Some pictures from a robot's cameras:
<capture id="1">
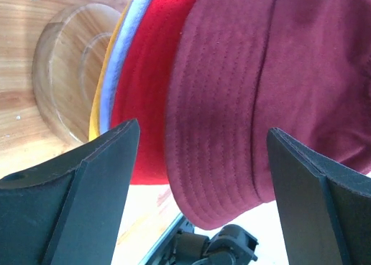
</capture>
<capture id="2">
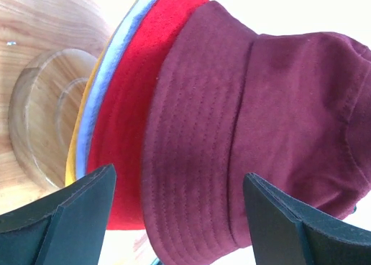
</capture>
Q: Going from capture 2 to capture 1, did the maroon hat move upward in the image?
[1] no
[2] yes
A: 2
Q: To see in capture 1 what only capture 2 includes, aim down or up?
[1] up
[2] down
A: 1
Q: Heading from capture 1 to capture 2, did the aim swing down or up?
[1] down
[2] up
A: 2
